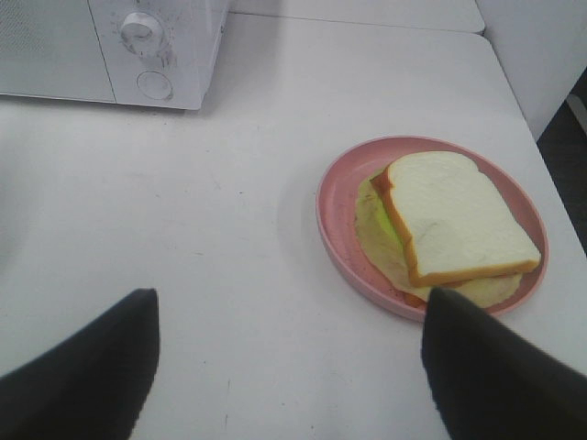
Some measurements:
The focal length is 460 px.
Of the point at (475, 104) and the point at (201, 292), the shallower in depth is the point at (201, 292).
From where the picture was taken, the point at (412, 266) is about 371 millimetres away.
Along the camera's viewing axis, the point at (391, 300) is 361 millimetres out.
